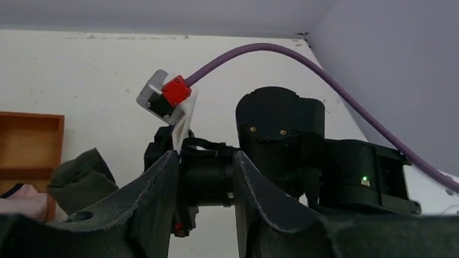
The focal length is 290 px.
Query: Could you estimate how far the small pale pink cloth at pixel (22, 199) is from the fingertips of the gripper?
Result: 0.372 metres
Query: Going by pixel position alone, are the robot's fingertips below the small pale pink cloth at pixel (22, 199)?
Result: no
